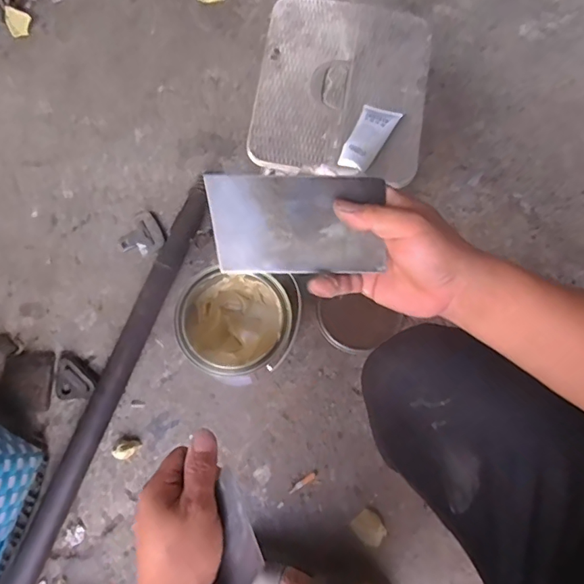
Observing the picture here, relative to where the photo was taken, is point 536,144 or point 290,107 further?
point 536,144

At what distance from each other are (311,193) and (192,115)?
0.63 m

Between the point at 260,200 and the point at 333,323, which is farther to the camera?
the point at 333,323

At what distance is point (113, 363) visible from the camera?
0.72 metres

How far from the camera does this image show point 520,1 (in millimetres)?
1003

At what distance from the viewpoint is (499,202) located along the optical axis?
88.4cm

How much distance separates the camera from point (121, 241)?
0.82 m

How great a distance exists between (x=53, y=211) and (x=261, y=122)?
43.8cm

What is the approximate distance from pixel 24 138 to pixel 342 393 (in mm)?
737

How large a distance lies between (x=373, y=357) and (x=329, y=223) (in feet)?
0.64

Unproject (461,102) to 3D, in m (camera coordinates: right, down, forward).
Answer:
(0.324, -0.360, 0.899)

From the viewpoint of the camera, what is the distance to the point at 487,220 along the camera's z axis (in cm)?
88.0

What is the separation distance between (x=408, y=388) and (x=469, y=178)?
56.7cm

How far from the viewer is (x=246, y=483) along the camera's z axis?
740mm

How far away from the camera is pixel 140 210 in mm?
838

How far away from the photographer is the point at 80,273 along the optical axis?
2.659 feet

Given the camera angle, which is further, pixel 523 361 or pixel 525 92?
pixel 525 92

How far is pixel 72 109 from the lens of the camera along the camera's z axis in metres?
0.89

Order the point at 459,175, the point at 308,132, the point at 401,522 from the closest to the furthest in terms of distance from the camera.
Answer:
the point at 308,132 < the point at 401,522 < the point at 459,175

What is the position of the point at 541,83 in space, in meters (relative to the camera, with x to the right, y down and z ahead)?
(0.496, -0.414, 0.938)

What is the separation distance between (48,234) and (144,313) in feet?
0.80

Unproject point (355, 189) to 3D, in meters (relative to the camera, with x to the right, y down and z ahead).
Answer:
(0.048, -0.077, 0.356)

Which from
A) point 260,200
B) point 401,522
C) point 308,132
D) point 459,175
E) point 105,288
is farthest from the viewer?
point 459,175
